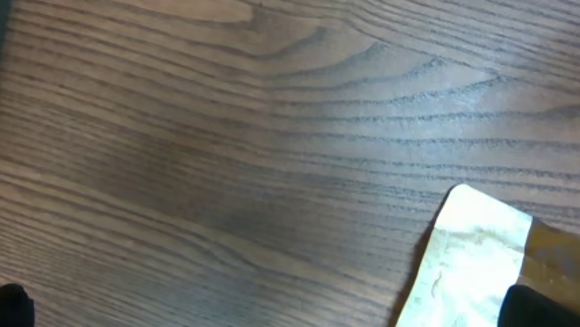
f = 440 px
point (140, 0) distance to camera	23.7 centimeters
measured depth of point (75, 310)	25.2 centimeters
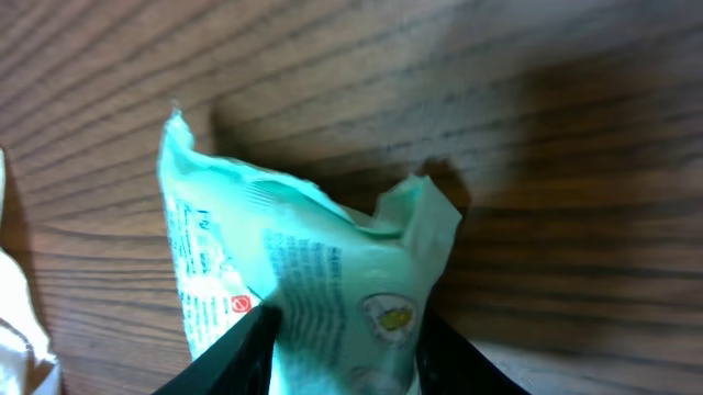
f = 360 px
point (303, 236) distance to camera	7.9 centimeters
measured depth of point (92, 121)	12.8 centimeters
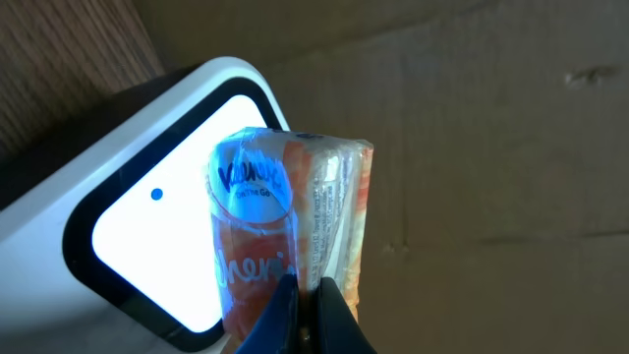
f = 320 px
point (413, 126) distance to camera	18.8 centimeters
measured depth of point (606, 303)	20.2 centimeters
